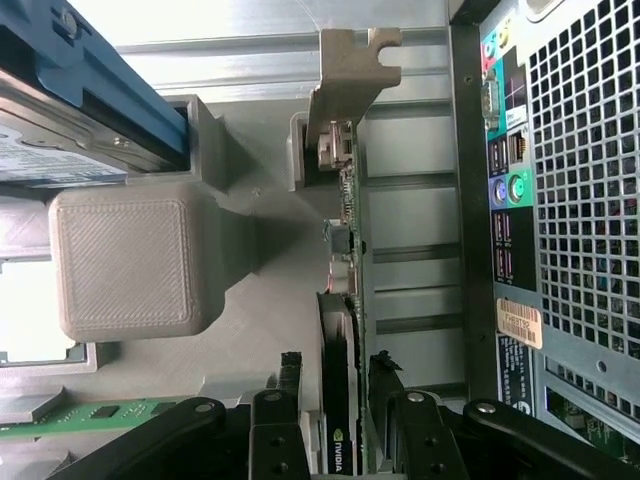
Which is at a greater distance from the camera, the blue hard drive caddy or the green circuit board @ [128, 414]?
The green circuit board
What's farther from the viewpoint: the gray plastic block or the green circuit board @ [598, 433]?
The green circuit board
